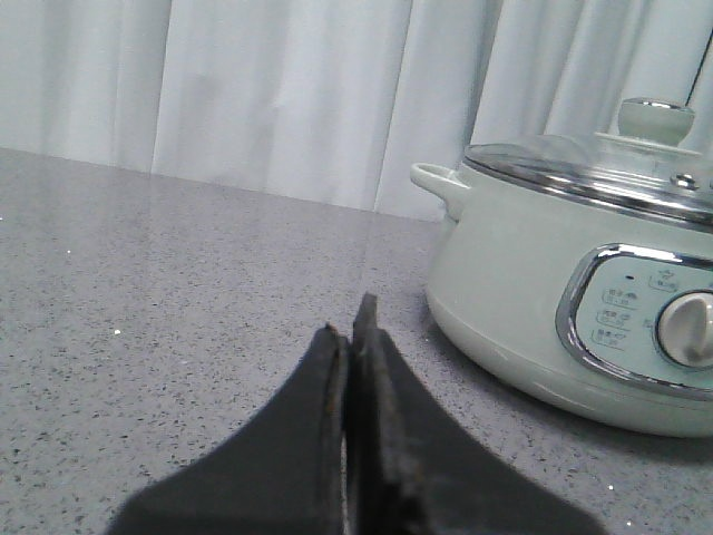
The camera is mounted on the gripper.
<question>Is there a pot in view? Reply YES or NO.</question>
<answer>YES</answer>
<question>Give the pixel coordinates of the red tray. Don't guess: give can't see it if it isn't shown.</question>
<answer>can't see it</answer>
